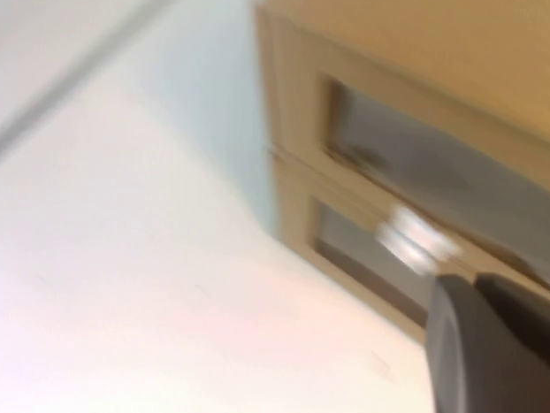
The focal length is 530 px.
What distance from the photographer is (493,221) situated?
0.299 m

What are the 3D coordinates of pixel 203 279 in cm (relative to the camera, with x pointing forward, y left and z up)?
(53.0, 7.1, -7.2)

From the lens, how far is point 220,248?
55.2 centimetres

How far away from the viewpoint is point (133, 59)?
0.743 m

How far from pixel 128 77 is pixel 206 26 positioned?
13.8 cm

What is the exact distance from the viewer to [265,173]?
603 mm

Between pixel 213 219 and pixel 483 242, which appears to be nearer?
pixel 483 242

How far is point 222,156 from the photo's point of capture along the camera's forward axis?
625 millimetres

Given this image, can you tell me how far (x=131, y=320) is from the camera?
51.0 cm

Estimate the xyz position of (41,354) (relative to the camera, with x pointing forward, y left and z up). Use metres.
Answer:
(0.498, 0.219, -0.138)

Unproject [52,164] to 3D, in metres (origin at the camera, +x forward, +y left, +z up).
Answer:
(0.636, 0.265, 0.050)

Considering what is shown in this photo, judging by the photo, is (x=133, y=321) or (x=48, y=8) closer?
(x=133, y=321)

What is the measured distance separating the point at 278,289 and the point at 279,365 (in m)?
0.075

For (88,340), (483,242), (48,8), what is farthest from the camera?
(48,8)

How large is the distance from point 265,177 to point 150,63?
0.869 feet

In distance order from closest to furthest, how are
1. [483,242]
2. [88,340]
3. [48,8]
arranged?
1. [483,242]
2. [88,340]
3. [48,8]

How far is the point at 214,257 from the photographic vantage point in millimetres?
545

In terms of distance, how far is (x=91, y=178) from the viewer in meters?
0.619

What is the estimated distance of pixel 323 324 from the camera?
1.624 feet

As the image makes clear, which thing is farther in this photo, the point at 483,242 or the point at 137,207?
the point at 137,207

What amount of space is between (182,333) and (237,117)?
0.283m

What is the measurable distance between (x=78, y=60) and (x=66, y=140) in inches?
6.03

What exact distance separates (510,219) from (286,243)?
0.867 feet
